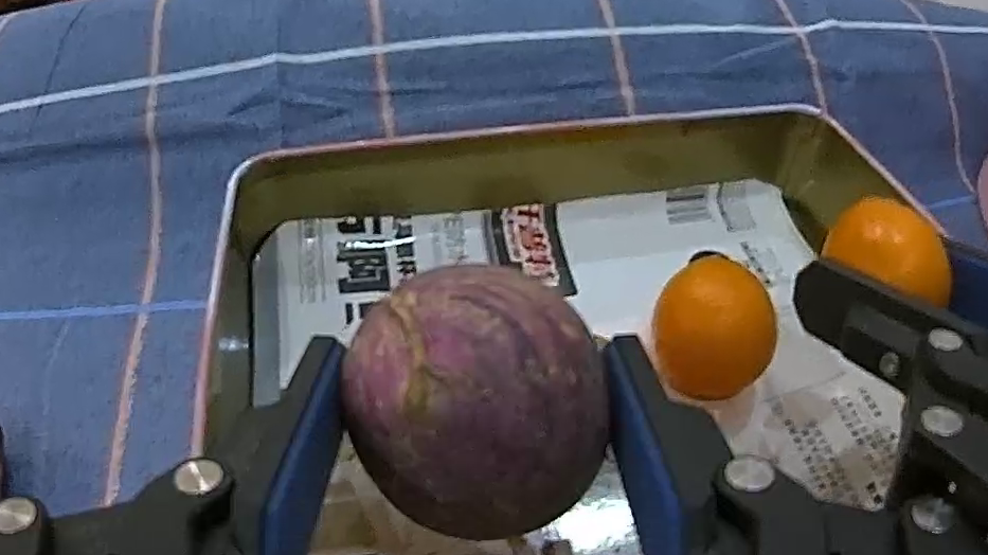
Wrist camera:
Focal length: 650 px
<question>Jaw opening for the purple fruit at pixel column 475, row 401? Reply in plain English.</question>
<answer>About 43 mm, judging by the image.</answer>
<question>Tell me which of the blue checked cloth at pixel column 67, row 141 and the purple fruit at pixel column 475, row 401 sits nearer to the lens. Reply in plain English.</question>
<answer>I'd say the purple fruit.</answer>
